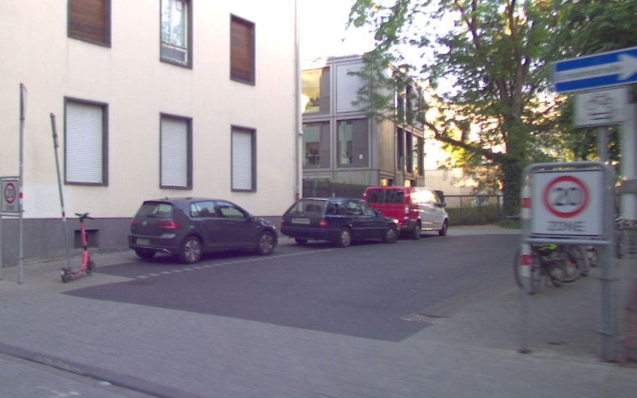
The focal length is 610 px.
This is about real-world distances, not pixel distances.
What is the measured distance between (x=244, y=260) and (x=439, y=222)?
11882mm

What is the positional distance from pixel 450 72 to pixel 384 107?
23.6 feet

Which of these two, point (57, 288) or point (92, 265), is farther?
point (92, 265)

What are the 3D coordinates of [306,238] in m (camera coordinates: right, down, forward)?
(-0.37, 1.11, 17.92)

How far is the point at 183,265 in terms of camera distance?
1321 cm

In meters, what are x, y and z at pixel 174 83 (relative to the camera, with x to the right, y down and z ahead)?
(-4.09, -3.21, 16.90)

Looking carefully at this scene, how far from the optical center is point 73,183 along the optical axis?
14.0 metres

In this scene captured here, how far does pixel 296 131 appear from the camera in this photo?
73.3 ft

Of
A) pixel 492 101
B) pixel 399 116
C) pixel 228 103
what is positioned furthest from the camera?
pixel 492 101

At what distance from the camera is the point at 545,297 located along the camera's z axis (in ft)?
30.0

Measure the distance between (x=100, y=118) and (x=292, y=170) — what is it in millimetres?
8715

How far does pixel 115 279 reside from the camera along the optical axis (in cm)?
1117

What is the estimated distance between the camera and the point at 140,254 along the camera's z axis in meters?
13.9

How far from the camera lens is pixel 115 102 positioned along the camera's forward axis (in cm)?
1501

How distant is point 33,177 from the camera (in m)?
12.8

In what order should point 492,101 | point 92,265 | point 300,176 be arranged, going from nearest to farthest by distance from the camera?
point 92,265 < point 300,176 < point 492,101

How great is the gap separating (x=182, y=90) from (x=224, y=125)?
2.07 meters

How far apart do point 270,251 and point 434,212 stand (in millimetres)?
10300

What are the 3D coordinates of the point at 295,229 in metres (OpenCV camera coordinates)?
(-0.71, 0.85, 17.90)

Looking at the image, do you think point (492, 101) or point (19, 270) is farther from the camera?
point (492, 101)

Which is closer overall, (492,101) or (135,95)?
(135,95)

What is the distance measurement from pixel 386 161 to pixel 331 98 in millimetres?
5317

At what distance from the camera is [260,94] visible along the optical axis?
20.5 metres
